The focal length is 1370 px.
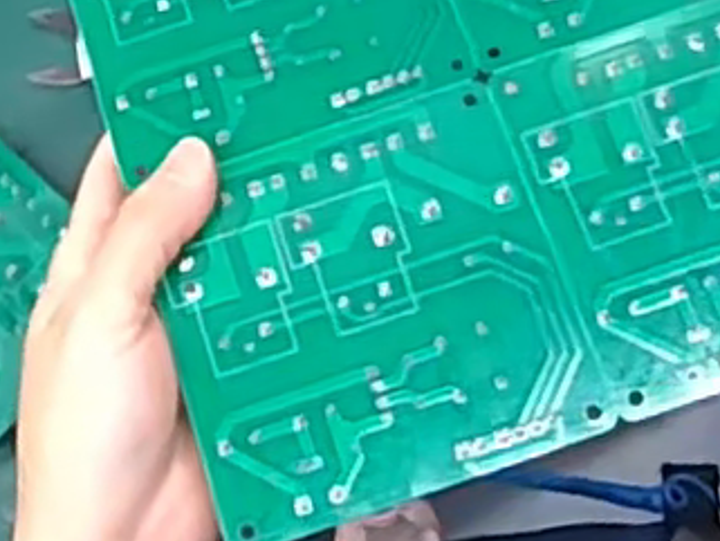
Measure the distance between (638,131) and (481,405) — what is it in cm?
7.7

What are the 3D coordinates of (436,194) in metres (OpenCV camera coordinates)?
(0.019, -0.019, 0.336)

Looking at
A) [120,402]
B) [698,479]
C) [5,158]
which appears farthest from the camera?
[698,479]

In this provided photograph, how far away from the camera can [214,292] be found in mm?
331

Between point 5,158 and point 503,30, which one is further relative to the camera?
point 5,158

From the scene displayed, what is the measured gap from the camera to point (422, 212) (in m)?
0.33

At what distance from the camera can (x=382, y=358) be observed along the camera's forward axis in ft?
1.07

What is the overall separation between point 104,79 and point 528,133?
0.357 feet

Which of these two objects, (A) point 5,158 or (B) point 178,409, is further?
(A) point 5,158

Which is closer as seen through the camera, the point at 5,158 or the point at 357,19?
the point at 357,19

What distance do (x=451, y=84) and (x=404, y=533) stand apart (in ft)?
2.94

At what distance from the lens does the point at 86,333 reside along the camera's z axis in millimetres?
315

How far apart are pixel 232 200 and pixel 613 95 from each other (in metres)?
0.10

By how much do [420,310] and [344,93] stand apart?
59 millimetres

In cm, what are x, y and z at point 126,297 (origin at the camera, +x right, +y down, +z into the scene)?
(-5.4, 0.6, 31.8)

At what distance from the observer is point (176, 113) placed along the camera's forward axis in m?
0.34

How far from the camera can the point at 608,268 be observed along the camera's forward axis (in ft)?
1.07

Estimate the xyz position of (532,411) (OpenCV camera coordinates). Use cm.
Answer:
(3.9, 3.2, 32.0)

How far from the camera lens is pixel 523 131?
0.34 meters

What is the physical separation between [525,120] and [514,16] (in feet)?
0.09

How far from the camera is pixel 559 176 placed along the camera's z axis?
334 millimetres

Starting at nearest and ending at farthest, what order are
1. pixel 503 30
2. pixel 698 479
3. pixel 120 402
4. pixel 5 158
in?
pixel 120 402 → pixel 503 30 → pixel 5 158 → pixel 698 479

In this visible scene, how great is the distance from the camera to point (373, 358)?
32.5cm
